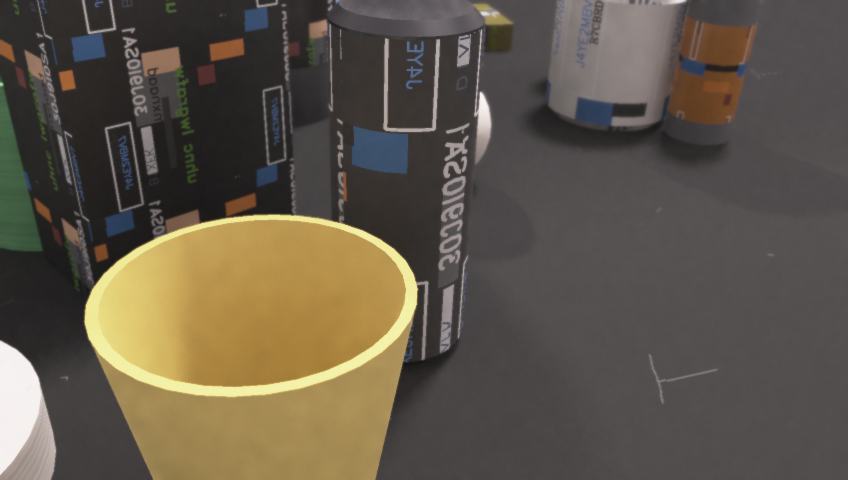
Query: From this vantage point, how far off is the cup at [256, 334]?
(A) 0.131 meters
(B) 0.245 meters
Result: B
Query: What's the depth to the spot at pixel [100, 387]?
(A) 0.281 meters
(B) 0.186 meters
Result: A
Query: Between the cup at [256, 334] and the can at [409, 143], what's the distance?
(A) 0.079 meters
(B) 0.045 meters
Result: A
